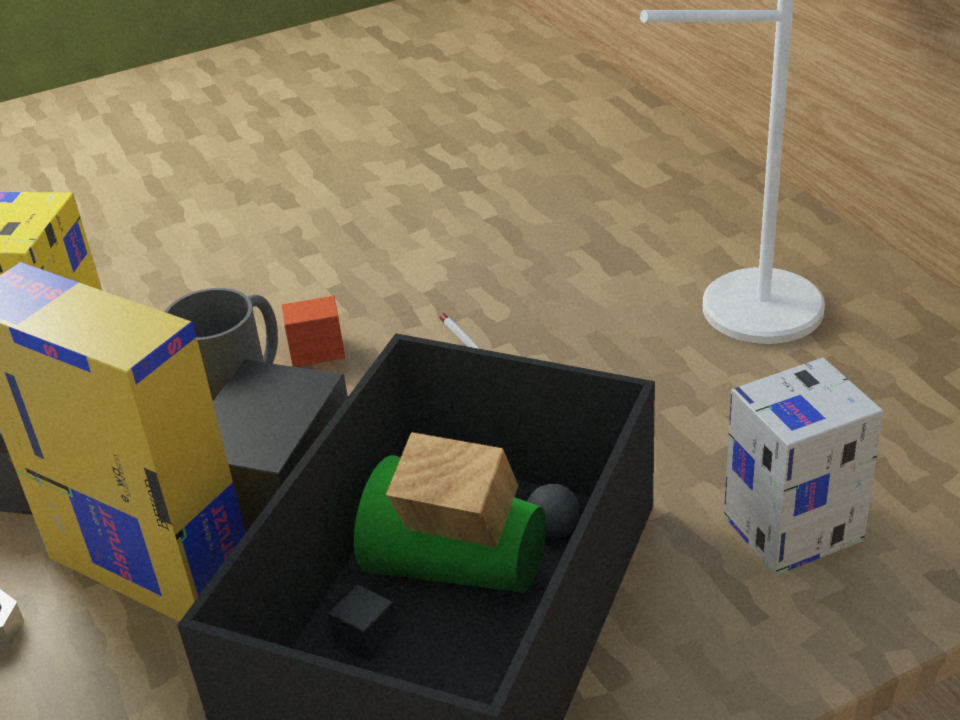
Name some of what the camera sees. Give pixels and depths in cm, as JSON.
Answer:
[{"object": "pencil", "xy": [457, 330], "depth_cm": 115.9}, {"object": "ball", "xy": [557, 509], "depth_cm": 92.3}]

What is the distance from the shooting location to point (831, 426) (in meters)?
0.845

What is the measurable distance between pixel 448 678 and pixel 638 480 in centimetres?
19.0

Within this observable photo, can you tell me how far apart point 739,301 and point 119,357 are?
0.587 m

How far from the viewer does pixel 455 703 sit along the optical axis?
0.691 metres

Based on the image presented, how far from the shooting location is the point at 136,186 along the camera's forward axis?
1.432m

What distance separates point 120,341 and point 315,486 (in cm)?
16.8

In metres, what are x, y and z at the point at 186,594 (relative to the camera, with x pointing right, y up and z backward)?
(-0.200, -0.160, -0.882)

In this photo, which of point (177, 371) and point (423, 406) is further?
point (423, 406)

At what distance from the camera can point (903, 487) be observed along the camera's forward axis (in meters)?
0.969

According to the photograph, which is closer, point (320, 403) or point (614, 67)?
point (320, 403)

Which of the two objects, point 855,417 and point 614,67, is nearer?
point 855,417

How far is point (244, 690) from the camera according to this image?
30.10 inches

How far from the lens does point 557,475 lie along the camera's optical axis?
38.65 inches

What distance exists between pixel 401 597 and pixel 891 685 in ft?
1.091

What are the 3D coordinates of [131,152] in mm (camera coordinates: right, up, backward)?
(-404, 241, -1499)

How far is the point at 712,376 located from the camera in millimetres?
1091

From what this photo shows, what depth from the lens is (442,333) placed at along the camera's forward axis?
116.9 centimetres
